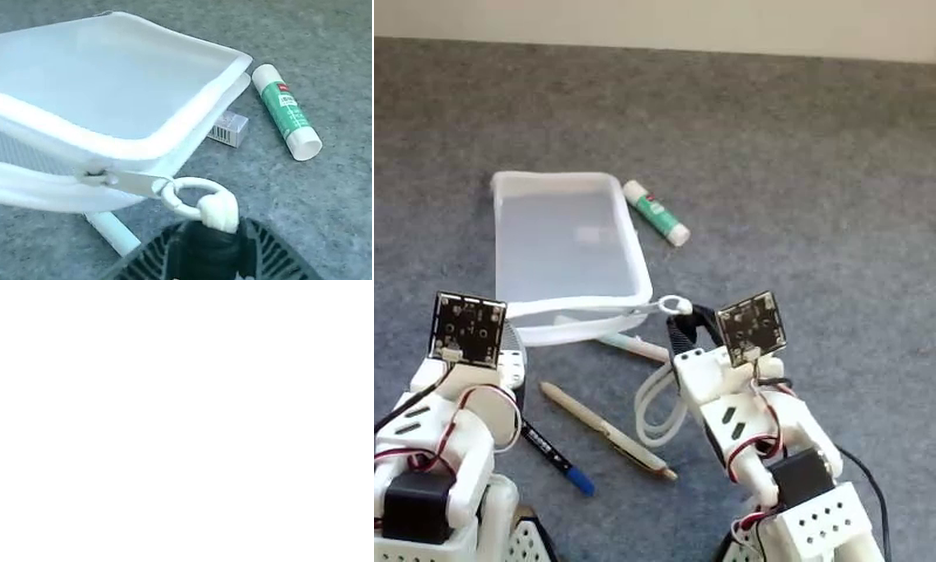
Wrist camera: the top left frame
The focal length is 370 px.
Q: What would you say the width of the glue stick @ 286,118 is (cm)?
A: approx. 1.9 centimetres
